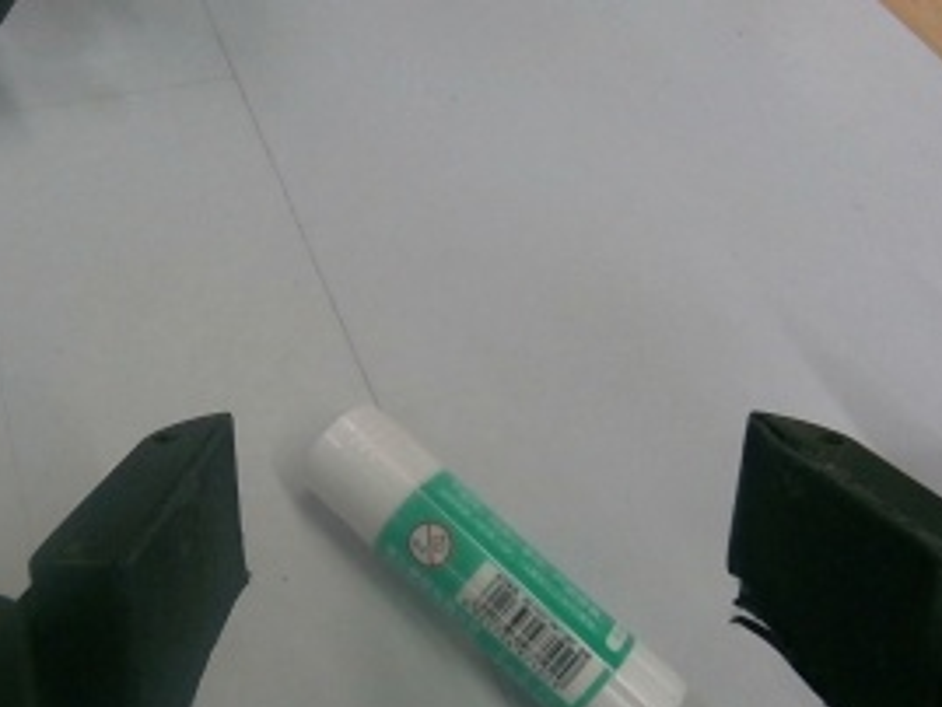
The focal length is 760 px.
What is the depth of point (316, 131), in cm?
25.8
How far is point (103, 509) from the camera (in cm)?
7.6
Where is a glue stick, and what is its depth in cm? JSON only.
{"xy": [492, 582], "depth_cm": 16.2}
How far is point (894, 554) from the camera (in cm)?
7.2
